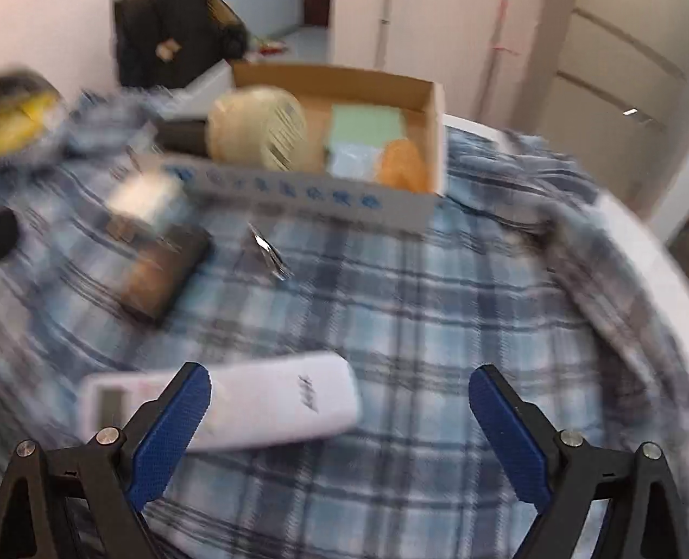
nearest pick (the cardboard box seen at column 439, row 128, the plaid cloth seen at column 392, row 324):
The plaid cloth.
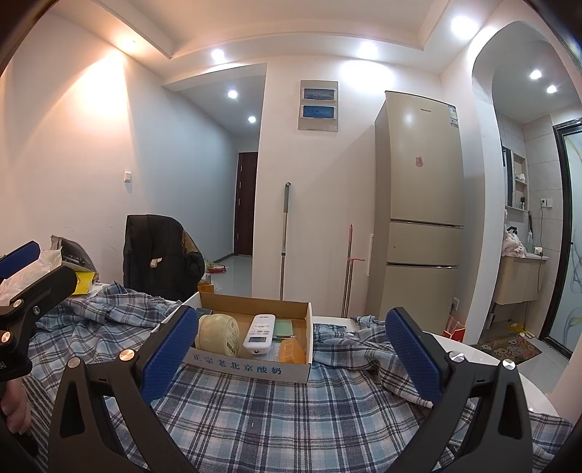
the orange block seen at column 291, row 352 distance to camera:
27 centimeters.
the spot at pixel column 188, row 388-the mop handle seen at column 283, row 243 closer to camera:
The spot at pixel column 188, row 388.
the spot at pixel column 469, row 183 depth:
124 centimeters.
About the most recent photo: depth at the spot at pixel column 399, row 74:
141 centimeters.
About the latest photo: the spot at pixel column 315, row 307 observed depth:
174 centimeters.
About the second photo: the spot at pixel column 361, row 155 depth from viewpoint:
157 centimeters.
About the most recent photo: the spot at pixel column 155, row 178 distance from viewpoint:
206 centimeters.
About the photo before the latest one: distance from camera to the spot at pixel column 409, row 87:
30 centimeters.
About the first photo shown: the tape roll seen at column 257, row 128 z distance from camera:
19 centimeters.
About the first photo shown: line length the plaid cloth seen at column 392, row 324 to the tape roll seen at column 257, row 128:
15 centimeters.
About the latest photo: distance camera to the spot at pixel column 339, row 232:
166 centimeters.
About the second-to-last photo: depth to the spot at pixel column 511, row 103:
129 centimeters.
